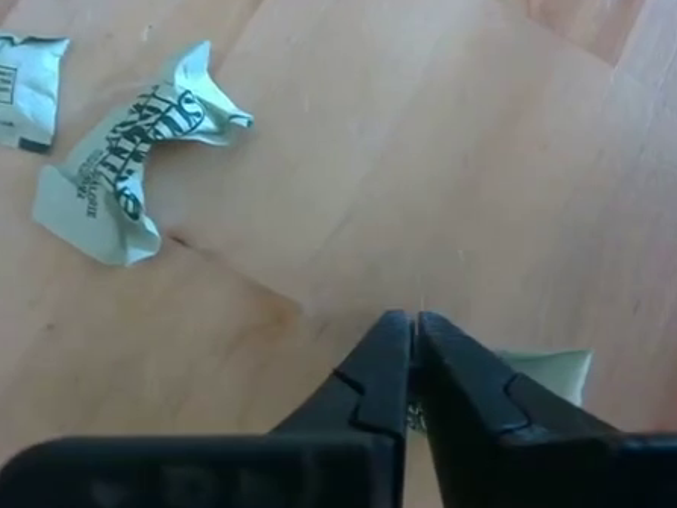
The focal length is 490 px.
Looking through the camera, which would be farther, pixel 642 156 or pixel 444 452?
pixel 642 156

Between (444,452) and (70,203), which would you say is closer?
(444,452)

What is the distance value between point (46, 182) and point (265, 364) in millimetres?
59

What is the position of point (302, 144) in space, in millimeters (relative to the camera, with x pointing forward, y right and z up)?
(114, -8, 25)

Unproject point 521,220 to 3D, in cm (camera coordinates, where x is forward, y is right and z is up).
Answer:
(11.5, 4.4, 0.8)

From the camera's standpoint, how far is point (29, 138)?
0.358 ft

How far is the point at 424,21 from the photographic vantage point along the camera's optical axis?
0.121m

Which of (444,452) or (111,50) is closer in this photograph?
(444,452)

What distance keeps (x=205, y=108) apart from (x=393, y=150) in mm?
42

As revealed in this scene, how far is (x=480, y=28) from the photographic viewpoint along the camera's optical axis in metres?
0.122

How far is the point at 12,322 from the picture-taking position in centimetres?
10.4

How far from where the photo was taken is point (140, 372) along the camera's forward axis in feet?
0.343

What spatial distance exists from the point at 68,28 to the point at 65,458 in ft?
0.359

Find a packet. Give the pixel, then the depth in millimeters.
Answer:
(555, 372), 107 millimeters

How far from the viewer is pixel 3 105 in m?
0.106

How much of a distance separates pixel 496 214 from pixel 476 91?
3.1 centimetres

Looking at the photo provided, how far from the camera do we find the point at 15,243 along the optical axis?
0.350 feet

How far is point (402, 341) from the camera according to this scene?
0.088m
